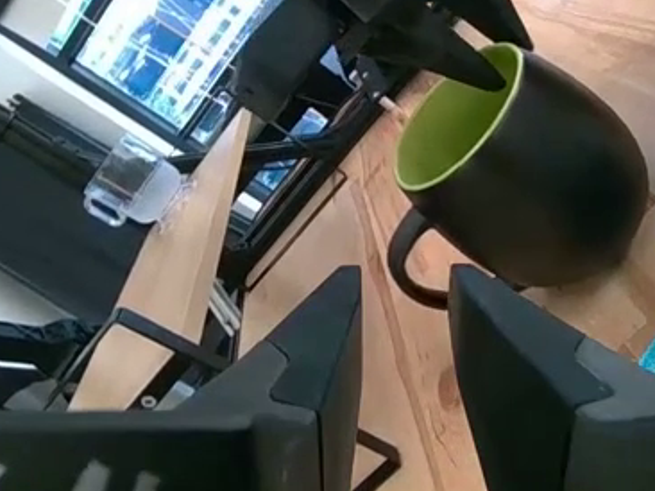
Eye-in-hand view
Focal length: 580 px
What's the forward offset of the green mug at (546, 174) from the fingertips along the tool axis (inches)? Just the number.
5.7

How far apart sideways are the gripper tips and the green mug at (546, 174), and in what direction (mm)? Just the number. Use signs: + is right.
72

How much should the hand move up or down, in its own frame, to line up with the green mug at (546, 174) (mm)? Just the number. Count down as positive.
28

